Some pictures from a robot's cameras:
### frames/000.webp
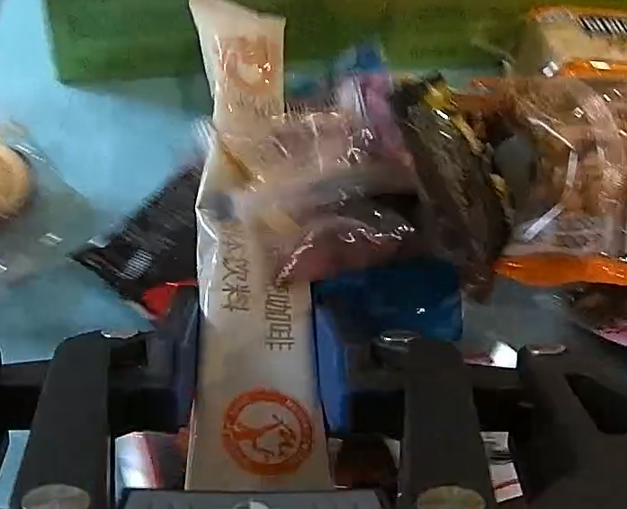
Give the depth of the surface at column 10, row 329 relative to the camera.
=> ~7.0in.
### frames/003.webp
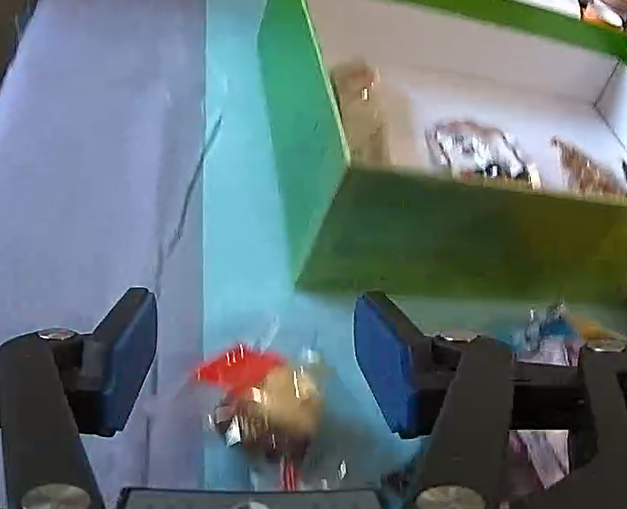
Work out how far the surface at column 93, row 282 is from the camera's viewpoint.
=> ~9.6in.
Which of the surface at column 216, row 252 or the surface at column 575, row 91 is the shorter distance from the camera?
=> The surface at column 216, row 252.
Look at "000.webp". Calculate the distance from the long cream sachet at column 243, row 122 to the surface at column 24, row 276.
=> ~3.2in.
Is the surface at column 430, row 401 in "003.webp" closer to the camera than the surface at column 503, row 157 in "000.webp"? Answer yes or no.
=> Yes.
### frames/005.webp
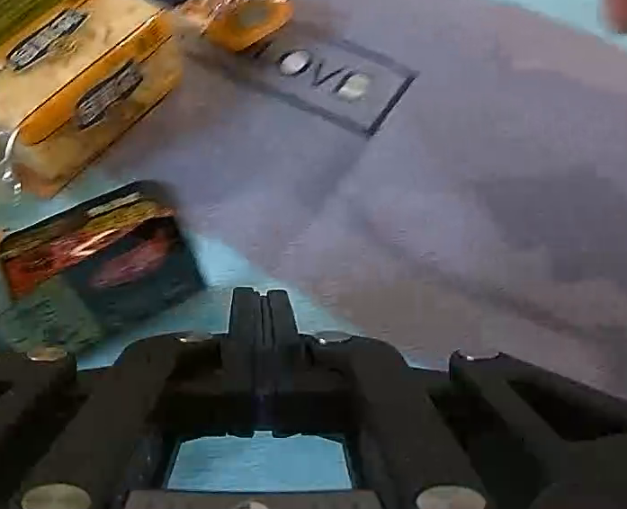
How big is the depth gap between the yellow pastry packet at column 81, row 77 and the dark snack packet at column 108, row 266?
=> ~1.0in.
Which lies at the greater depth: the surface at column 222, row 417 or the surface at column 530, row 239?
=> The surface at column 530, row 239.
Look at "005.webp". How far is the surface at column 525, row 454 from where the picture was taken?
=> ~2.9in.
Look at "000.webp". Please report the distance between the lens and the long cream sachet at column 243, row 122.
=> ~6.6in.
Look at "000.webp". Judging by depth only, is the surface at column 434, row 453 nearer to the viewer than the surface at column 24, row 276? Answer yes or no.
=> Yes.
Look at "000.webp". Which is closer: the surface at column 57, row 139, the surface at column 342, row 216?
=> The surface at column 342, row 216.
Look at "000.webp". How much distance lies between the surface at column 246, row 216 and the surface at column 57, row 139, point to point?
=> ~4.3in.
